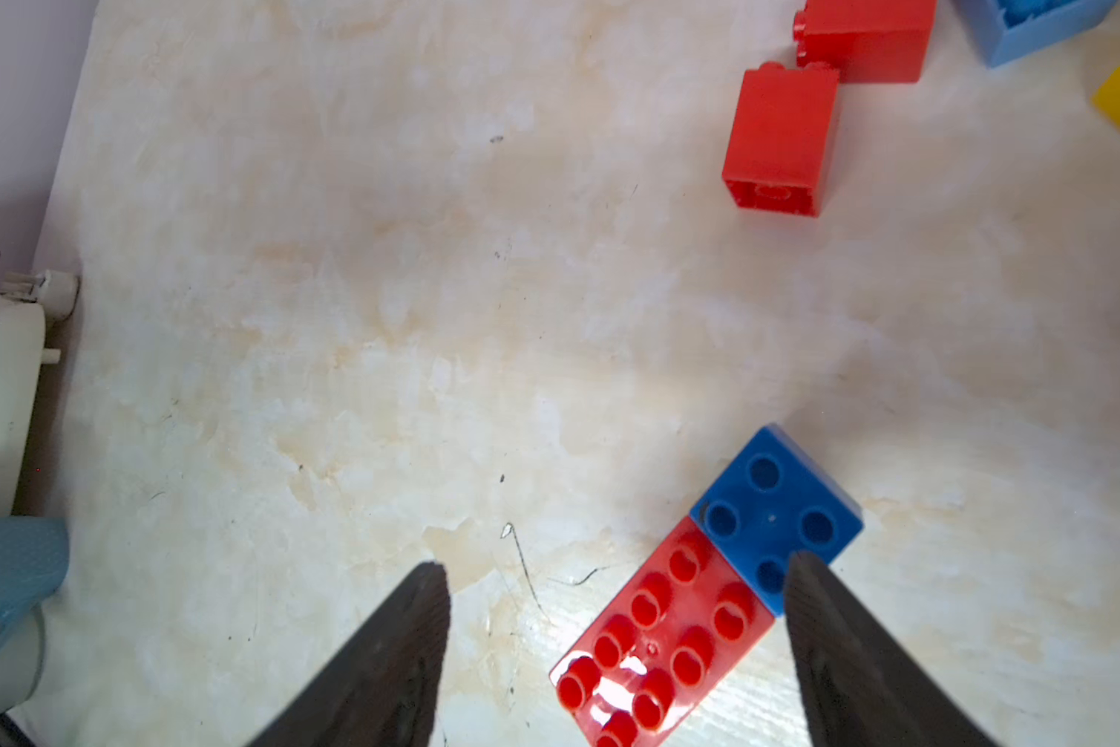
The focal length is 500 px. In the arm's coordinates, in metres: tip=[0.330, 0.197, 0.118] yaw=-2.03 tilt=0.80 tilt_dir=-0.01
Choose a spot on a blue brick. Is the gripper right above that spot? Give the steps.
Blue brick: pixel (770, 511)
Where the gripper would land: (691, 540)
Error right in the picture ≈ 0.022 m
Error up in the picture ≈ 0.009 m
Picture right, in the arm's axes = (cos(yaw), sin(yaw)) = (cos(-2.03), sin(-2.03)) = (-0.443, -0.896)
Picture up, in the arm's axes = (-sin(yaw), cos(yaw)) = (0.896, -0.443)
Move = error right × picture right + error up × picture up = 0.022 × (-0.443, -0.896) + 0.009 × (0.896, -0.443) = (-0.002, -0.024) m
Goal = tip + move = (0.330, 0.197) + (-0.002, -0.024) = (0.328, 0.173) m
Length of the move = √((-0.002)² + (-0.024)²) = 0.024 m
Lined up (within 0.02 m)? 0.024 ≥ 0.02, so no
